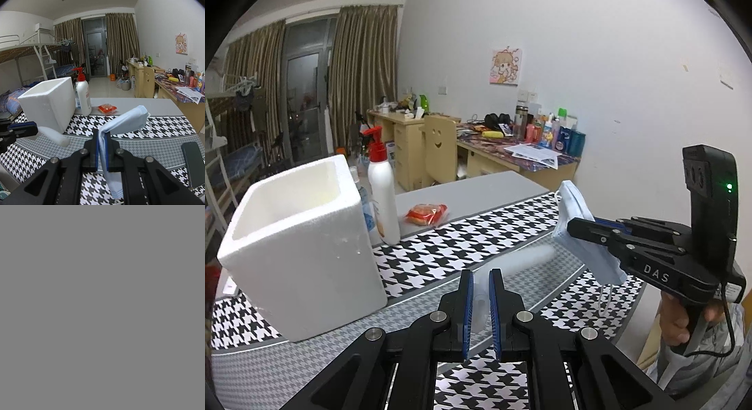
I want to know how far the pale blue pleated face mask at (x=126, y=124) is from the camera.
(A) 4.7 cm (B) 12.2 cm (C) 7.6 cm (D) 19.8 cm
B

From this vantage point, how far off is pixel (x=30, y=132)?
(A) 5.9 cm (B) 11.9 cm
B

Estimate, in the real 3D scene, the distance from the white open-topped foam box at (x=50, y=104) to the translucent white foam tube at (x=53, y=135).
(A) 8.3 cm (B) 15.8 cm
B

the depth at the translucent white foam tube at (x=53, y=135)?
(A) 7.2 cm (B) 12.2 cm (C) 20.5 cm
B

